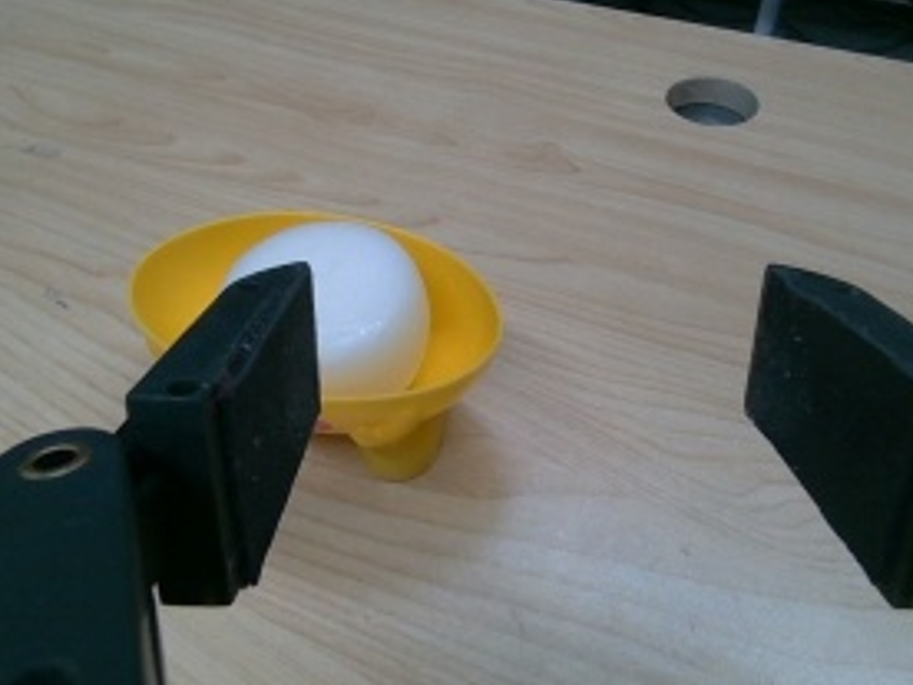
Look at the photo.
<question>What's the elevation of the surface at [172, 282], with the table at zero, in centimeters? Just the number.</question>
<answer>4.8</answer>
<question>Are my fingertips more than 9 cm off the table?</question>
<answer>Yes</answer>
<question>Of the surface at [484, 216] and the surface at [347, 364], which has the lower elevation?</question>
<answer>surface at [484, 216]</answer>
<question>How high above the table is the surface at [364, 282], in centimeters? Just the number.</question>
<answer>6.5</answer>
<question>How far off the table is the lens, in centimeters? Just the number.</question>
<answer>22.1</answer>
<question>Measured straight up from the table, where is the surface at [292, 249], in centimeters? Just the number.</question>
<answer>6.7</answer>
